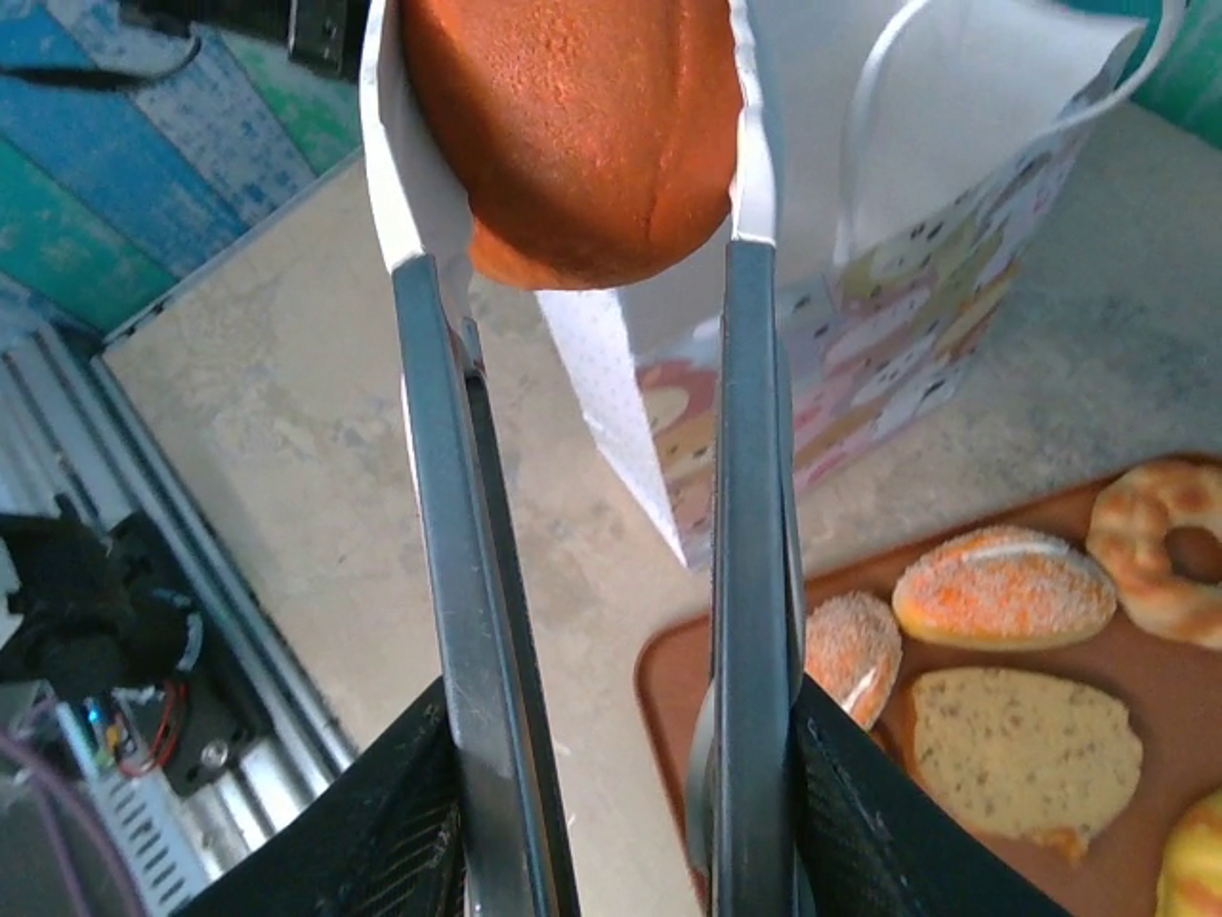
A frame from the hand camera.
In reality, the round bun @ (1003, 587) is seven centimetres wide.
Judging by eye, the brown tray @ (1169, 682) is forty centimetres from the camera.
